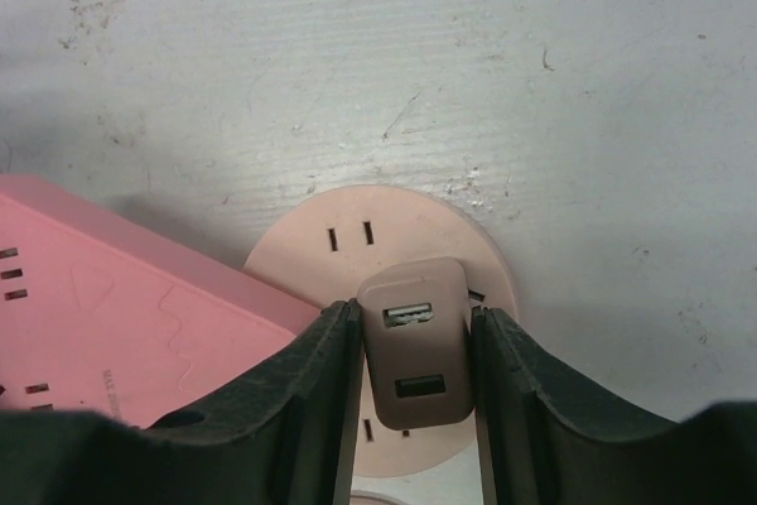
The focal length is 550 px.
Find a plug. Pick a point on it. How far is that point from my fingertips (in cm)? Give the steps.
Where the fingertips would meet: pixel (416, 314), depth ≈ 14.9 cm
Plug: pixel (414, 294), depth ≈ 14.0 cm
Ahead = object depth - fingertip depth = 14.0 - 14.9 = -0.9 cm
Right of the fingertips ≈ 0.0 cm
Down from the fingertips ≈ -0.6 cm
Total distance = √(ahead² + right² + down²) = √((-0.9)² + 0.0² + (-0.6)²) = 1.1 cm
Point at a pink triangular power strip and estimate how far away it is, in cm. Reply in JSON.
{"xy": [95, 320], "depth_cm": 16.1}
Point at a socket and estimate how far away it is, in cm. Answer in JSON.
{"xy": [362, 229], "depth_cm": 19.4}
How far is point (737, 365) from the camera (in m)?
0.20
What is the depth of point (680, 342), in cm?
19.7
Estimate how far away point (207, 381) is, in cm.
16.0
